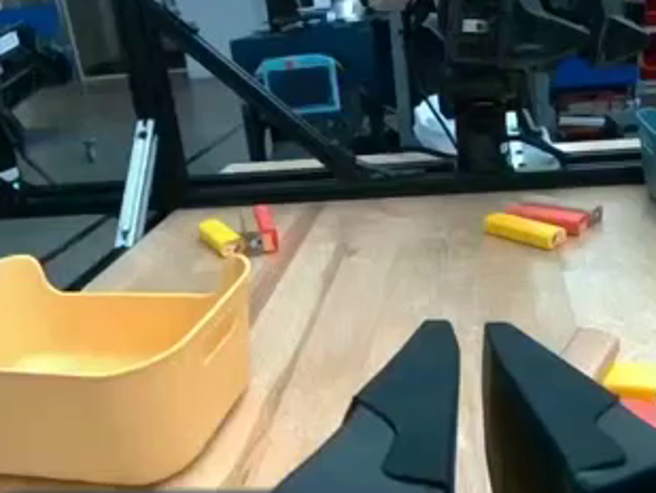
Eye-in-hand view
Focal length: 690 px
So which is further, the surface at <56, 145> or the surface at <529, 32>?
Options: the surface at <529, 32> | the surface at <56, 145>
the surface at <56, 145>
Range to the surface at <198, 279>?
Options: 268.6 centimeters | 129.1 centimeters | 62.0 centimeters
62.0 centimeters
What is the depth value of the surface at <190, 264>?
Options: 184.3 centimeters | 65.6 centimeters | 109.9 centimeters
65.6 centimeters
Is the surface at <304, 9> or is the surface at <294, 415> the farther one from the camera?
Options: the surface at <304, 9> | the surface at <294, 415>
the surface at <304, 9>
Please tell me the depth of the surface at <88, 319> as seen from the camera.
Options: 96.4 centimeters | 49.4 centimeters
49.4 centimeters
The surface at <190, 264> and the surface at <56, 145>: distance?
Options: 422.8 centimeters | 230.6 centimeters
422.8 centimeters
